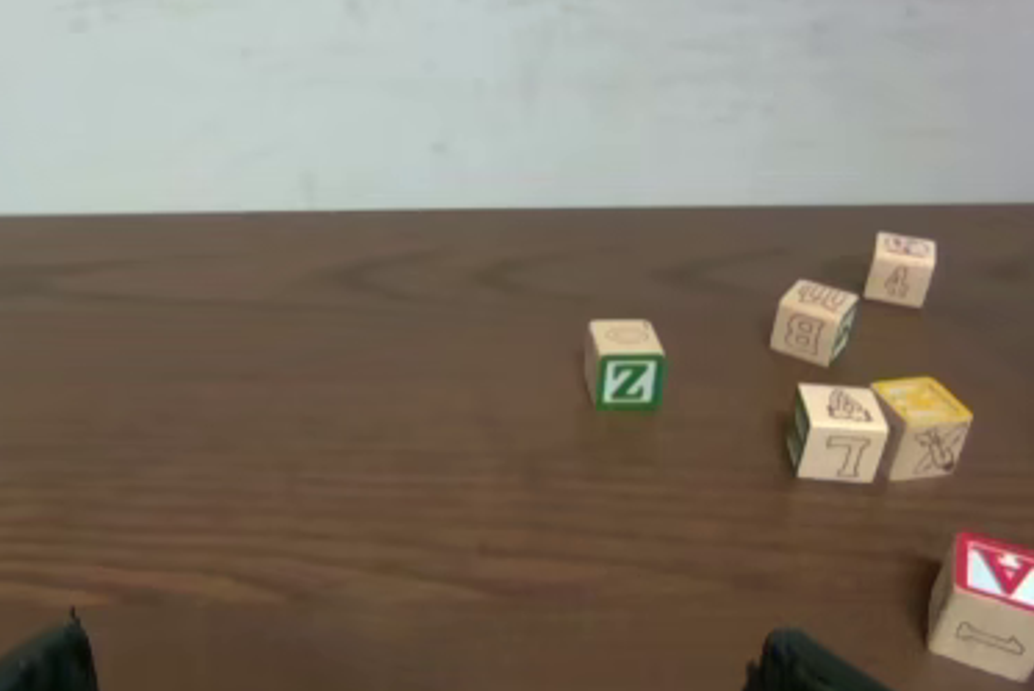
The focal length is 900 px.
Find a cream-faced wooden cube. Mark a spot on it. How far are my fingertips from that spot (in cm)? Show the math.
Where the fingertips would meet: pixel (416, 674), depth ≈ 9.5 cm
Cream-faced wooden cube: pixel (993, 600), depth ≈ 27.9 cm
Forward = object depth - fingertip depth = 27.9 - 9.5 = 18.4 cm
Right of the fingertips ≈ 17.9 cm
Down from the fingertips ≈ 4.3 cm
Straight-line distance = √(forward² + right² + down²) = √(18.4² + 17.9² + 4.3²) = 26.0 cm
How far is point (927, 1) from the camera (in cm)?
54.4
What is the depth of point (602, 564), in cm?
33.2
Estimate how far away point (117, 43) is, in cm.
55.0
